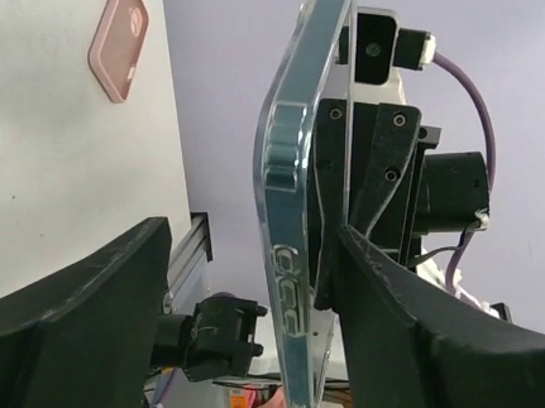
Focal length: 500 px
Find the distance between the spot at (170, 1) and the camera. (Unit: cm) Roughly 74.1 centimetres.
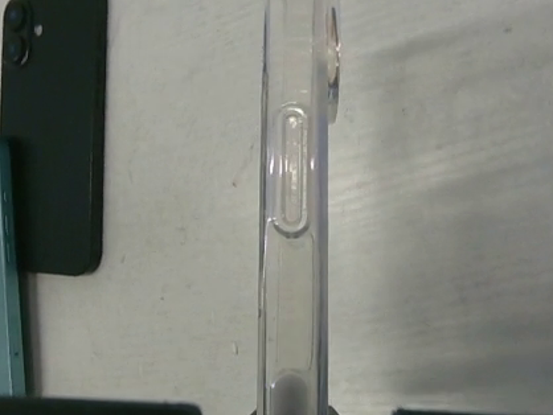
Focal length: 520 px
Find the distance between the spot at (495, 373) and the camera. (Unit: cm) Roughly 17.4 centimetres.
